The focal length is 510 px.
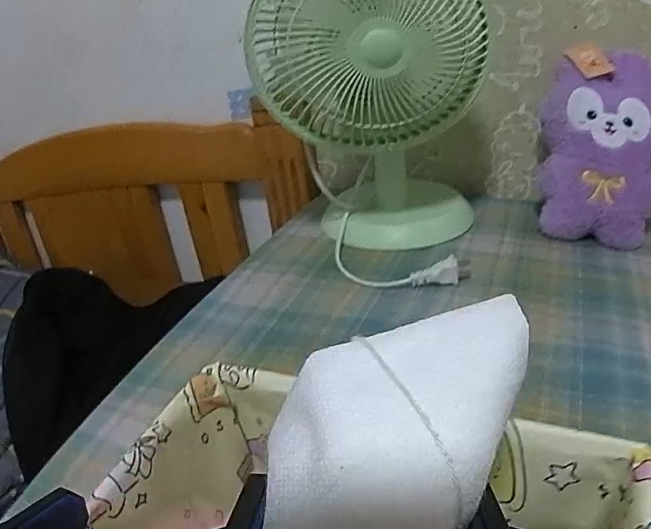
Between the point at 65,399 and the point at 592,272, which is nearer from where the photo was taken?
the point at 592,272

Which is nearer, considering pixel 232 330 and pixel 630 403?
pixel 630 403

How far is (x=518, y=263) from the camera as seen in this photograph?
473mm

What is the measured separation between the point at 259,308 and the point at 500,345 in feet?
1.196

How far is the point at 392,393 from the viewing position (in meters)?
0.095

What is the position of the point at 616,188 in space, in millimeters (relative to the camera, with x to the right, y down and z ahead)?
(288, -88, 456)

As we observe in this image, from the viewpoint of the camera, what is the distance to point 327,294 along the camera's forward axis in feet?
1.518

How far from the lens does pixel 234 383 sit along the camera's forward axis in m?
0.221

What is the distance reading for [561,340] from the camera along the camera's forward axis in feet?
1.186

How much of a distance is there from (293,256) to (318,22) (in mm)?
243

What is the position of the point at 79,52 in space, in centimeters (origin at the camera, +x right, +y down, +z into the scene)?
(-42.4, -38.3, 76.5)

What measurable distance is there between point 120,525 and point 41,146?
36.10 inches

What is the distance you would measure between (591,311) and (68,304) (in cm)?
73.3

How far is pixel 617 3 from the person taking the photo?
1.493 ft

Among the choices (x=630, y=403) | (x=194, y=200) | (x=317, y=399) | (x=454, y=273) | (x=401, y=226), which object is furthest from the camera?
(x=194, y=200)

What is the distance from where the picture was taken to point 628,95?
1.483 ft

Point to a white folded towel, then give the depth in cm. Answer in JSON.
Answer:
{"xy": [396, 420], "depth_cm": 9.0}

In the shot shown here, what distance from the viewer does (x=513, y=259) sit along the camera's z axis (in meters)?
0.482

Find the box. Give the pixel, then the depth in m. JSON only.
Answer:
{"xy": [587, 495], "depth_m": 0.164}
